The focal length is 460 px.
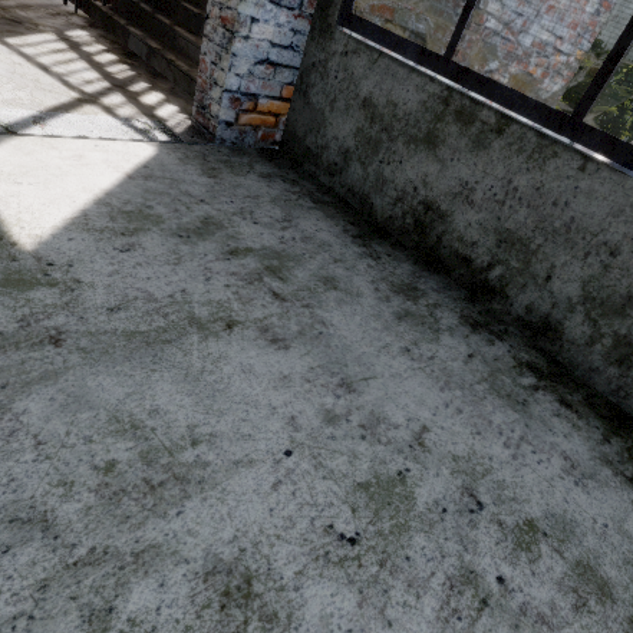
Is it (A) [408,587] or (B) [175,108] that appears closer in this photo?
(A) [408,587]

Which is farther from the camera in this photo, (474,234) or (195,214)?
(474,234)

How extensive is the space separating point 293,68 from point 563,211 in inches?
74.3

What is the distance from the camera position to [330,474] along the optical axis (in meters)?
1.25

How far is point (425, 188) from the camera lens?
2.49 metres

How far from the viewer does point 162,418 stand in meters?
1.23

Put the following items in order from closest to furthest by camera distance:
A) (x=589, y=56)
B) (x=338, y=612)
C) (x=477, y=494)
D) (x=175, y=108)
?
(x=338, y=612)
(x=477, y=494)
(x=175, y=108)
(x=589, y=56)

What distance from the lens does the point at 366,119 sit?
268 centimetres

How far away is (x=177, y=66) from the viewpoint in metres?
3.54

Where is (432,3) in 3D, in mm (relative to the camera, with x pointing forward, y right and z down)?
(3345, 831, -2223)

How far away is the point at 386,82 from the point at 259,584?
2466mm

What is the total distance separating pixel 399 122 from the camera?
99.4 inches

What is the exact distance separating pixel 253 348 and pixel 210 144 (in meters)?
1.83

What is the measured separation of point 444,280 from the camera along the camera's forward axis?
2.44m

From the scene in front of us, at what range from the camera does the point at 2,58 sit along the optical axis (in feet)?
9.53

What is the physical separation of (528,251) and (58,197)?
2077mm

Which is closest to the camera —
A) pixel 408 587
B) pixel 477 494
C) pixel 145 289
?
pixel 408 587

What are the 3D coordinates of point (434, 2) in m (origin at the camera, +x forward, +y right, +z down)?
(3.35, 0.84, -2.23)

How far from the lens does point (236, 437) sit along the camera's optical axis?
1.26 m

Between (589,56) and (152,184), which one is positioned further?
(589,56)

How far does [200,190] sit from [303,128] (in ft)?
3.37

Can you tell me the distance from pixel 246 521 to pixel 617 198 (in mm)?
1867

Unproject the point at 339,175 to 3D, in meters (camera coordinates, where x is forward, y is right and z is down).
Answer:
(2.91, 0.15, -0.87)
